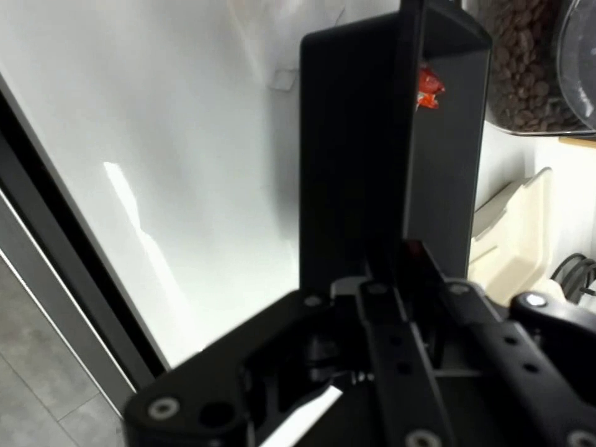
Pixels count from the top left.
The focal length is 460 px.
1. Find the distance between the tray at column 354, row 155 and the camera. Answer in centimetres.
17.0 cm
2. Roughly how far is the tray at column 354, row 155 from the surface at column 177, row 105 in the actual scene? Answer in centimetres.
10.9 cm
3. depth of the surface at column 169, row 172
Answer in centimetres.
24.2 cm
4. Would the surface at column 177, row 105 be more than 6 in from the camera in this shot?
yes
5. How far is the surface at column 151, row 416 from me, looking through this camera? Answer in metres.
0.082 m
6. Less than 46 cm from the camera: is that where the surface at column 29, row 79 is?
yes
